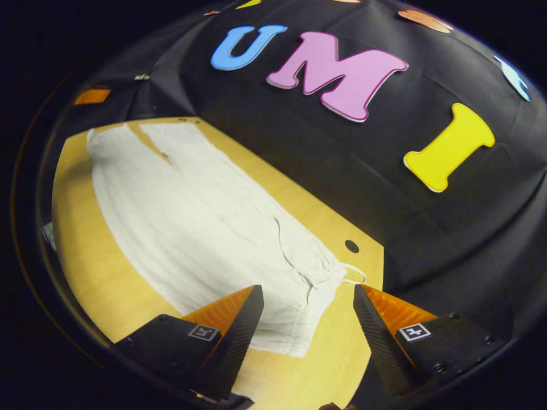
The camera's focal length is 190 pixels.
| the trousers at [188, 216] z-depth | 34.5 centimeters |
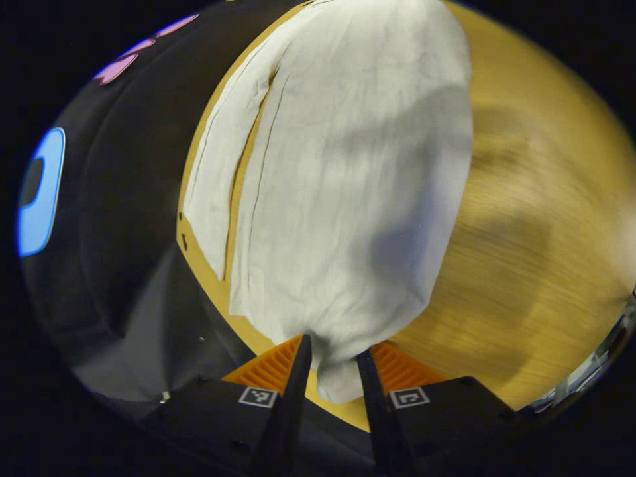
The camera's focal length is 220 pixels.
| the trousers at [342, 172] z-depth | 13.3 centimeters |
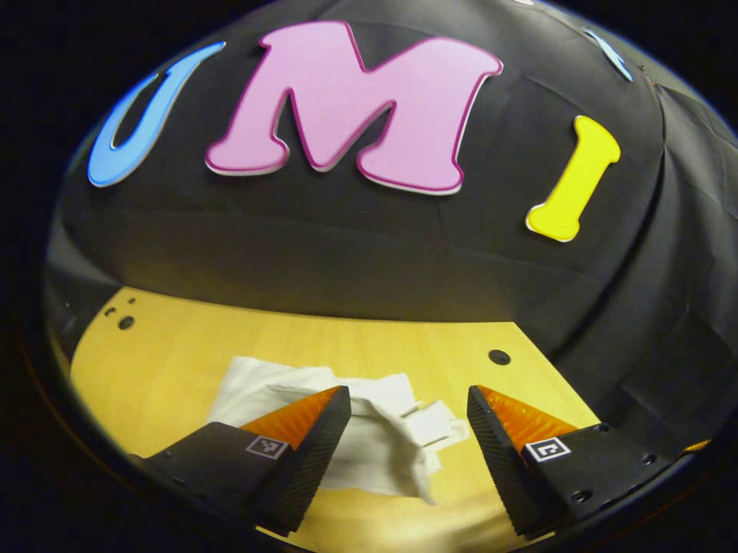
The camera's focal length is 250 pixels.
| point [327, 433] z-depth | 9.3 centimeters |
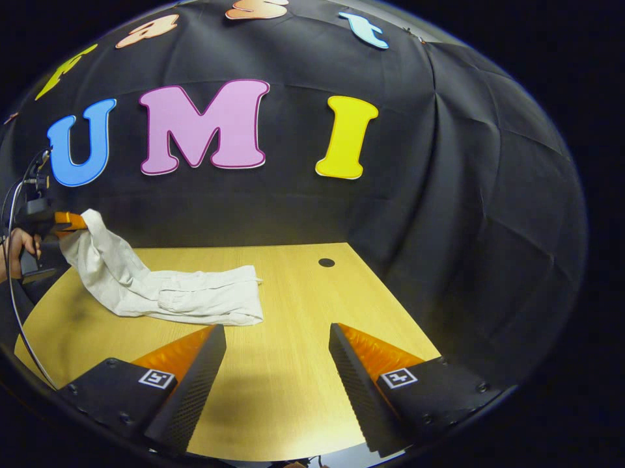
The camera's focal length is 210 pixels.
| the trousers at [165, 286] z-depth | 43.1 centimeters |
